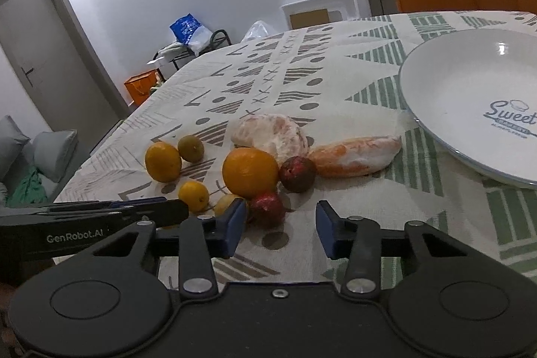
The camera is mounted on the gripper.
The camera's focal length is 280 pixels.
The orange at (250, 171) has a width of 4.1 cm.
Looking through the camera, the white plate at (490, 93) is about 19.4 cm away.
The estimated depth of the red fruit at (267, 209) from the camera is 17.2 cm.
